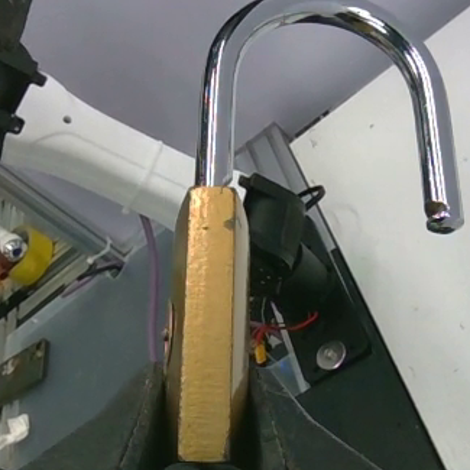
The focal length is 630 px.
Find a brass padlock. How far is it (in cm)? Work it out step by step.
Position in the image: (207, 340)
Endpoints: (205, 462), (211, 187)
Apparent span = √((211 − 205)² + (462 − 187)²) = 275 px
Real span ≈ 5.2 cm
Distance from the camera = focal length × real span ÷ apparent span = 630 × 5.2 ÷ 275 = 11.9 cm
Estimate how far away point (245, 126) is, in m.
0.825
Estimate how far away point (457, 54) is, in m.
0.684
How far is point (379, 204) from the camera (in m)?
0.649
